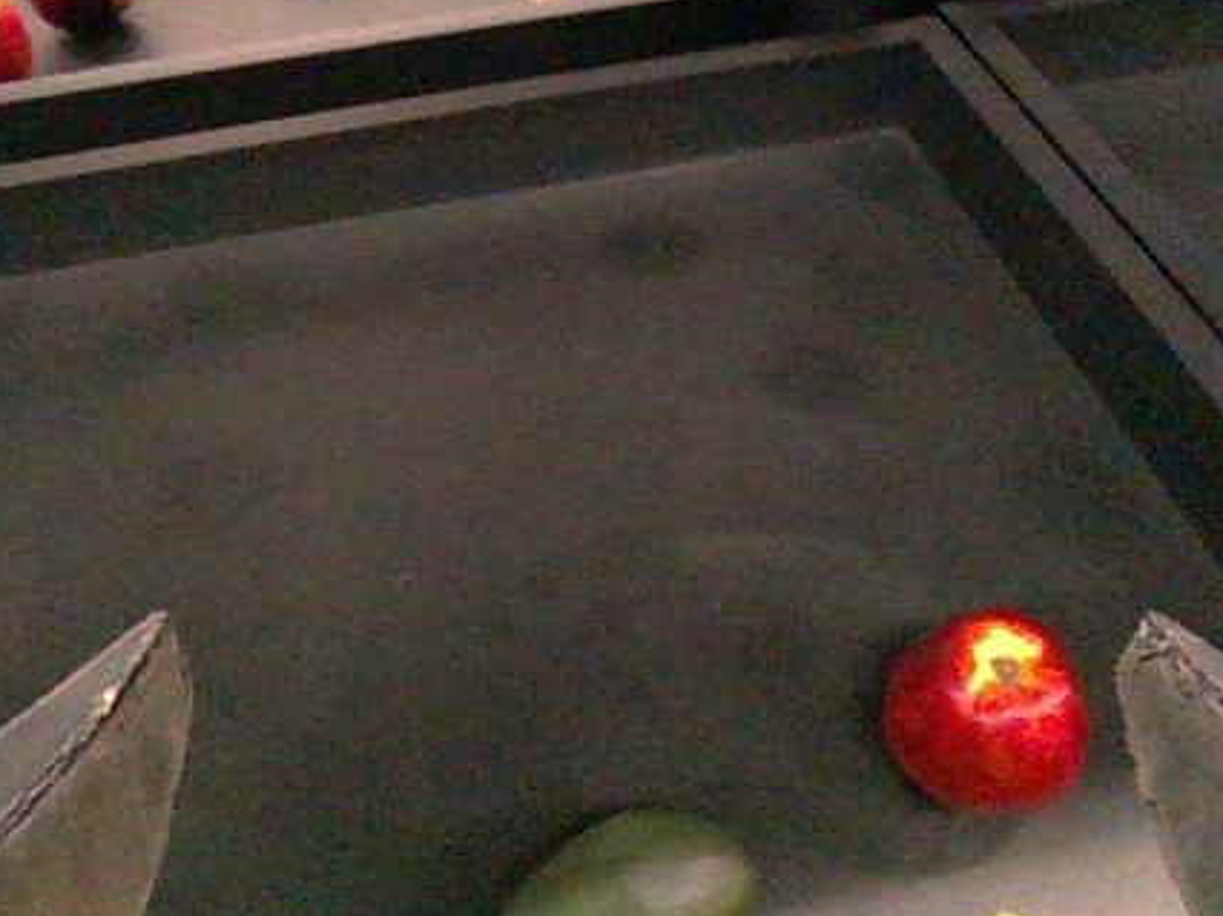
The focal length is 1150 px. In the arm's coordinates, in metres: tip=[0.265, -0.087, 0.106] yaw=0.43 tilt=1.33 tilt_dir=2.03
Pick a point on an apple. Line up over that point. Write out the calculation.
Apple: at (989, 710)
Where the gripper would land: below the picture
Error right in the picture ≈ 0.134 m
Error up in the picture ≈ 0.173 m
Picture right, in the arm's axes = (cos(yaw), sin(yaw)) = (cos(0.43), sin(0.43)) = (0.909, 0.417)
Picture up, in the arm's axes = (-sin(yaw), cos(yaw)) = (-0.417, 0.909)
Move = error right × picture right + error up × picture up = 0.134 × (0.909, 0.417) + 0.173 × (-0.417, 0.909) = (0.050, 0.213) m
New position = tip + move = (0.265, -0.087) + (0.050, 0.213) = (0.315, 0.126) m
Length of the move = √(0.050² + 0.213²) = 0.219 m
Already lined up (within 0.02 m)? 0.219 ≥ 0.02, so no
